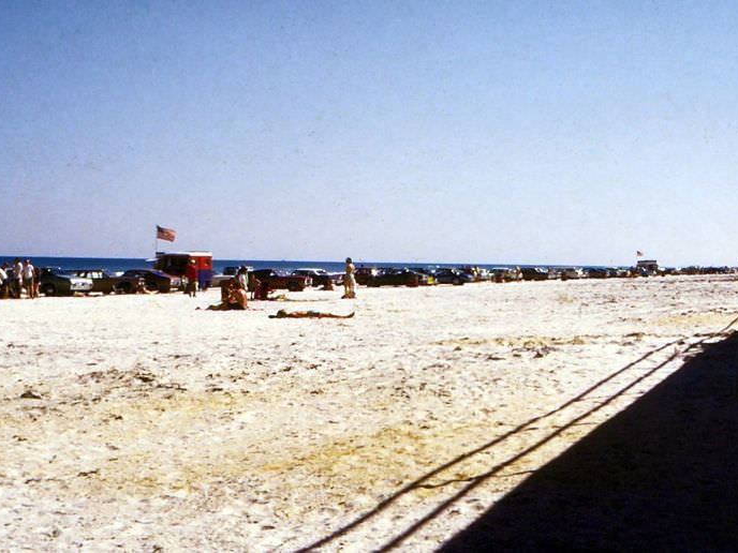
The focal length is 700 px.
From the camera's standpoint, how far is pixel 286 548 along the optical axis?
466cm

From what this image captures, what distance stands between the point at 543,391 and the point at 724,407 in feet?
7.15

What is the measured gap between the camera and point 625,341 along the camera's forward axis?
13738mm

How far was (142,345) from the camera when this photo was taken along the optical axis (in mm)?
14085

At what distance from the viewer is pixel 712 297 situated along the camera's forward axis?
32011mm

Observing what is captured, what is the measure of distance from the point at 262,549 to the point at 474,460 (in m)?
2.43

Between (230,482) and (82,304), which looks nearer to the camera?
(230,482)

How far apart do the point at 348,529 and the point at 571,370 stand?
6.66m

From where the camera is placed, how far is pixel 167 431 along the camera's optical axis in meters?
7.87

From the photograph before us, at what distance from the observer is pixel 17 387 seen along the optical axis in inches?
393

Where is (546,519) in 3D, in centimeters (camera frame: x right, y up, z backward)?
(125, -171, -492)

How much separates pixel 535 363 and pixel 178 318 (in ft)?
39.8

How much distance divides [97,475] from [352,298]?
26.3 m

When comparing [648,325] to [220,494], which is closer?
[220,494]

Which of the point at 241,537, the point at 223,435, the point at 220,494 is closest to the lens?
the point at 241,537

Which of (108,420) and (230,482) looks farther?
(108,420)

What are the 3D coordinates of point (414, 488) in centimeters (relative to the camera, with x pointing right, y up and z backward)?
(37, -173, -574)

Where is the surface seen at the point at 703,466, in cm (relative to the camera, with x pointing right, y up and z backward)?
(289, -164, -600)

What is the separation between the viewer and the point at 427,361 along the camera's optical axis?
11794mm

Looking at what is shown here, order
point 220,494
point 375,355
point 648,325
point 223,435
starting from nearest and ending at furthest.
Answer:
point 220,494 → point 223,435 → point 375,355 → point 648,325

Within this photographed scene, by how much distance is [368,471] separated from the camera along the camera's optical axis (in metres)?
6.26

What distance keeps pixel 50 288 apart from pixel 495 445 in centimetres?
3327

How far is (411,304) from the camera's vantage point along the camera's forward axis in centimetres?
2858
